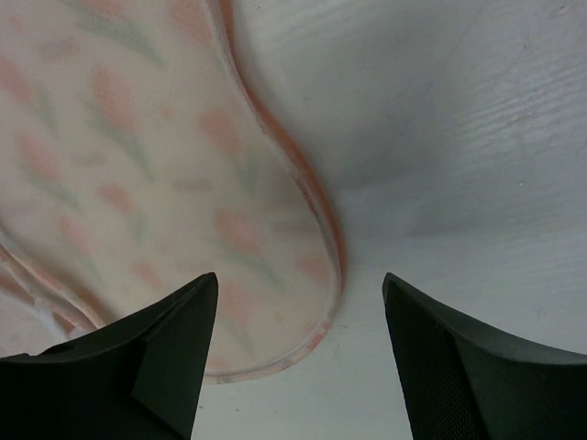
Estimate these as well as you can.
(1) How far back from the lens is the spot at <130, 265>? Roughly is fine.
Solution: Around 0.22 metres.
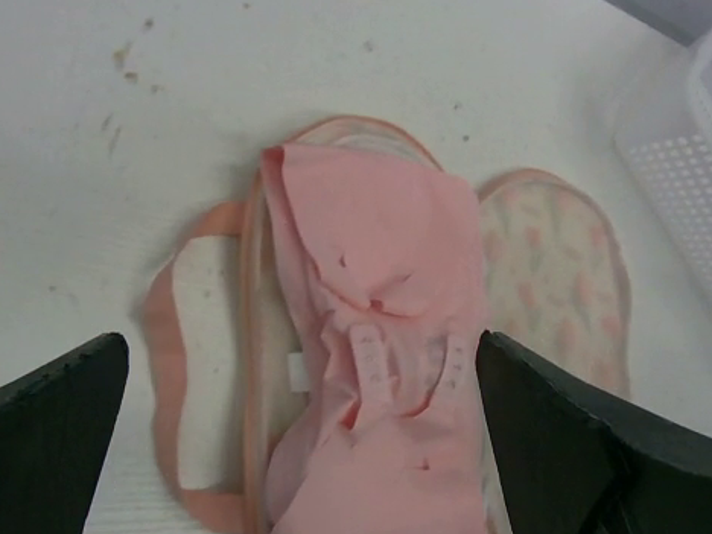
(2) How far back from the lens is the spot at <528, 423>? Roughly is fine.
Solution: Around 0.11 metres.
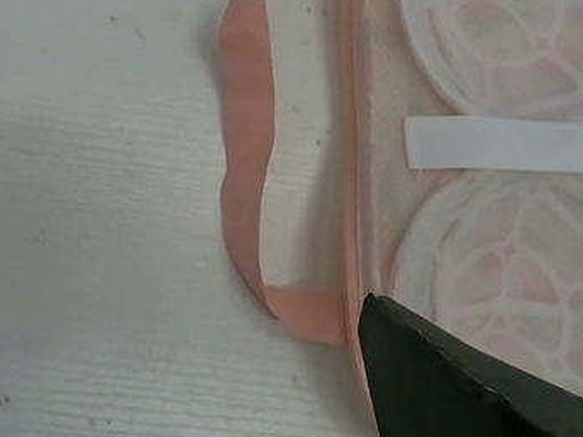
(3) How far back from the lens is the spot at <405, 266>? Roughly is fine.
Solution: Around 0.29 metres.
